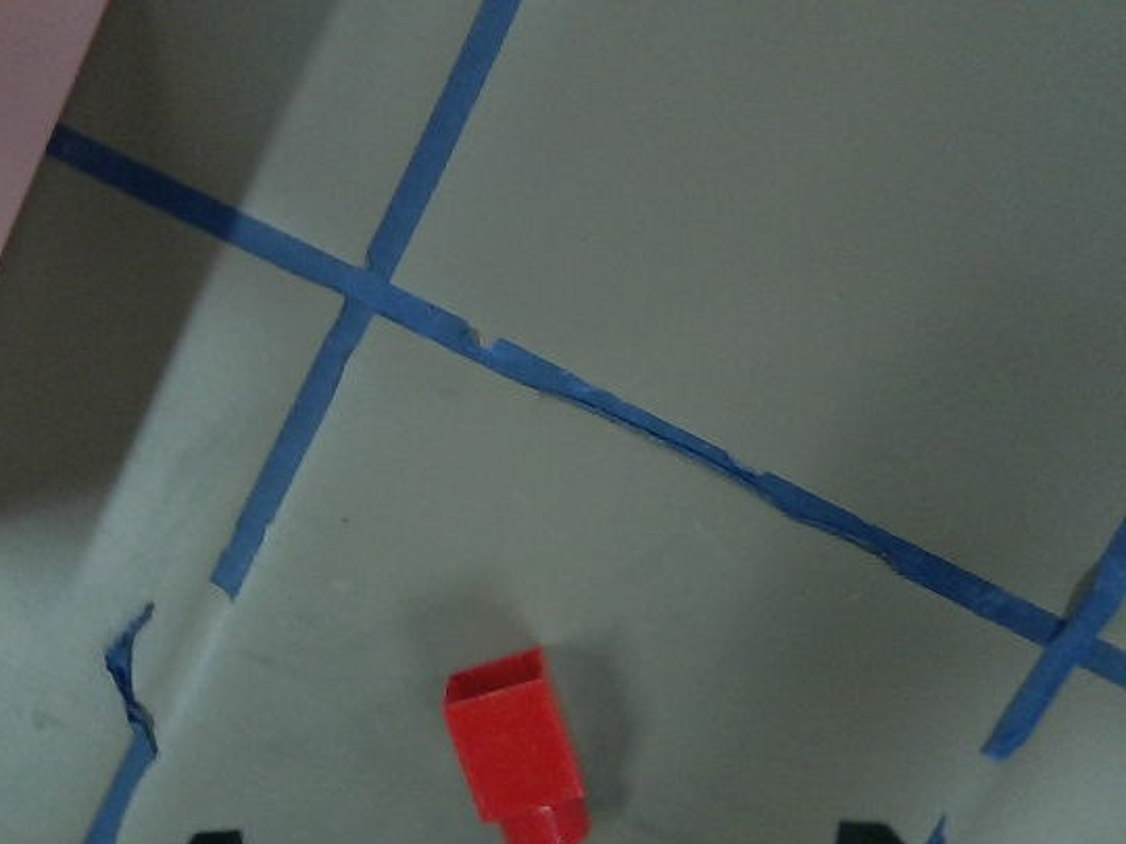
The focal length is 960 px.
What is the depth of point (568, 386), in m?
0.29
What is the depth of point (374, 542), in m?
0.30
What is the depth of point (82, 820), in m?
0.32
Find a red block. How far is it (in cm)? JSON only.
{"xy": [503, 713], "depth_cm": 27.0}
